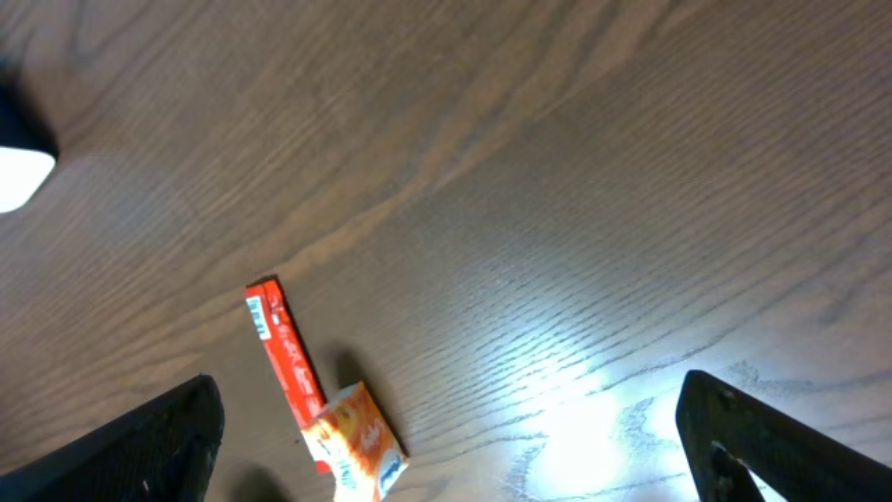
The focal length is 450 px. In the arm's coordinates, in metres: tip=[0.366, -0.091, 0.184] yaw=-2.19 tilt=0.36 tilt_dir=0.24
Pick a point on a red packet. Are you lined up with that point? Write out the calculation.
Red packet: pixel (276, 329)
Spot straight below the gripper: (531, 246)
Gap right in the image ≈ -0.184 m
Gap up in the image ≈ -0.072 m
Image right, in the arm's axes = (cos(yaw), sin(yaw)) = (cos(-2.19), sin(-2.19)) = (-0.580, -0.814)
Image up, in the arm's axes = (-sin(yaw), cos(yaw)) = (0.814, -0.580)
Move = gap right * image right + gap up * image up = -0.184 * (-0.580, -0.814) + (-0.072) * (0.814, -0.580) = (0.048, 0.192) m
New position = tip + move = (0.366, -0.091) + (0.048, 0.192) = (0.414, 0.101) m
Length of the move = sqrt(0.048^2 + 0.192^2) = 0.198 m
Lined up (within 0.02 m)? 0.198 >= 0.02, so no
